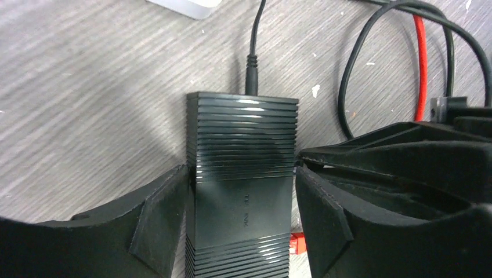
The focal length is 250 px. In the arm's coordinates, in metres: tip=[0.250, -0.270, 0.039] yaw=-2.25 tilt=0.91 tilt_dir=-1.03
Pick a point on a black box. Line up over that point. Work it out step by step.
Black box: pixel (241, 125)
Going straight down, the gripper lands at: (241, 170)
Gap right in the image: about -0.004 m
Gap up in the image: about 0.027 m
Image right, in the arm's axes = (cos(yaw), sin(yaw)) = (cos(-2.25), sin(-2.25)) = (-0.628, -0.778)
Image up, in the arm's axes = (-sin(yaw), cos(yaw)) = (0.778, -0.628)
Move = gap right * image right + gap up * image up = -0.004 * (-0.628, -0.778) + 0.027 * (0.778, -0.628) = (0.024, -0.014) m
Target = tip + move = (0.250, -0.270) + (0.024, -0.014) = (0.274, -0.284) m
Distance to move = sqrt(0.024^2 + (-0.014)^2) = 0.028 m
Lined up to begin with (within 0.02 m)? 0.028 >= 0.02, so no
